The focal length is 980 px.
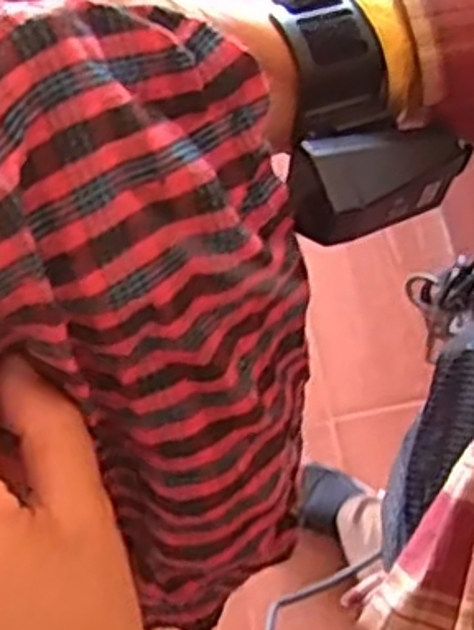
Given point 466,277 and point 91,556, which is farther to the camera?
point 466,277

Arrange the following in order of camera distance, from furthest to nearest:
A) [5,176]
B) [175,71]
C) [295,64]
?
[295,64] > [175,71] > [5,176]

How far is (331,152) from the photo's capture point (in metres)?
0.330

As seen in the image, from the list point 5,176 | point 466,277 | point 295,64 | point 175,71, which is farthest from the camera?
point 466,277

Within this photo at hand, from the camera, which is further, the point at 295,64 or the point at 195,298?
the point at 295,64

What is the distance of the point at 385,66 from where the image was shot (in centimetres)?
34.5

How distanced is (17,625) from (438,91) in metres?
0.221

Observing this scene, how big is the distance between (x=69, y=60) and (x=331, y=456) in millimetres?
1255

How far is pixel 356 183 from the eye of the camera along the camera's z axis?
1.084 ft

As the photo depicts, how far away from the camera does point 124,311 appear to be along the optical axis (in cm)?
28.7

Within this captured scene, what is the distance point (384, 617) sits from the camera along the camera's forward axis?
1.263ft

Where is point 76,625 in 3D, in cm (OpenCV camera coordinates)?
(-4.1, 8.0, 28.0)

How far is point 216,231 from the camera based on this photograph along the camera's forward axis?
0.292m

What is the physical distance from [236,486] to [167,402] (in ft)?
0.172

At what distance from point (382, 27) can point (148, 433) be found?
16.2cm

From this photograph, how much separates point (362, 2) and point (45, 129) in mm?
143

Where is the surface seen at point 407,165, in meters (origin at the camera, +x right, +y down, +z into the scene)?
(0.061, -0.053, 0.345)

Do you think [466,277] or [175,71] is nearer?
[175,71]

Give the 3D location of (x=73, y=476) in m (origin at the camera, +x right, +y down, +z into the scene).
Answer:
(-0.046, 0.044, 0.297)

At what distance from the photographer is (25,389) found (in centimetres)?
30.2

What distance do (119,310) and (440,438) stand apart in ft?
0.732

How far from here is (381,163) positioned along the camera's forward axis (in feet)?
1.112

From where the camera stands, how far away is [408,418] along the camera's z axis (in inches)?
57.89
